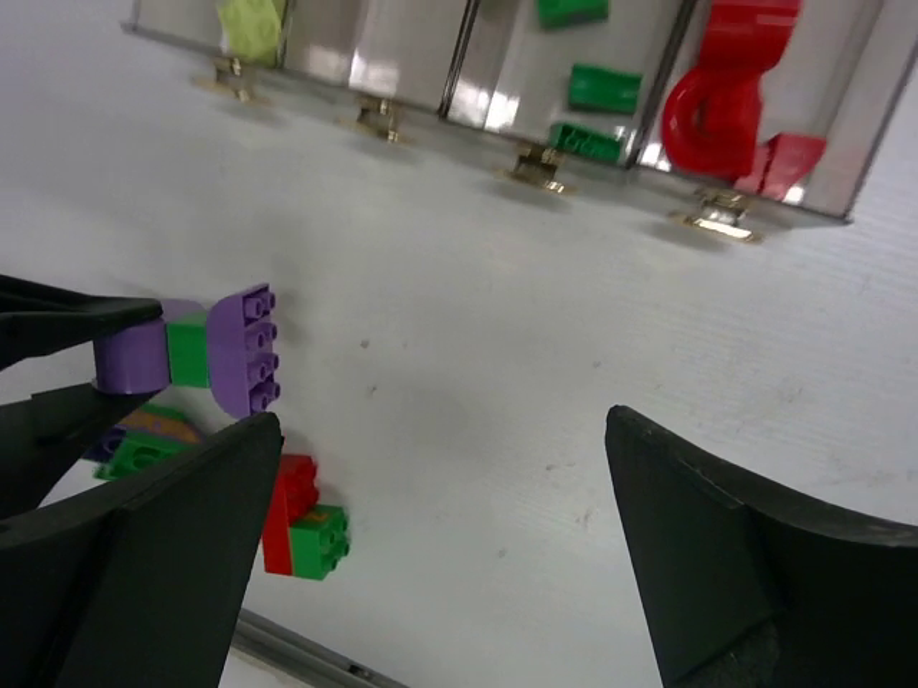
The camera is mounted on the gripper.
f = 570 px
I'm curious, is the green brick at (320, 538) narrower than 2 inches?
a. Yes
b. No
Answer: a.
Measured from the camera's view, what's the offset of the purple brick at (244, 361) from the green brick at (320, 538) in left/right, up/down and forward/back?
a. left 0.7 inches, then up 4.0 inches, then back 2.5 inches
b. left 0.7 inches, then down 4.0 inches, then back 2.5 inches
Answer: a.
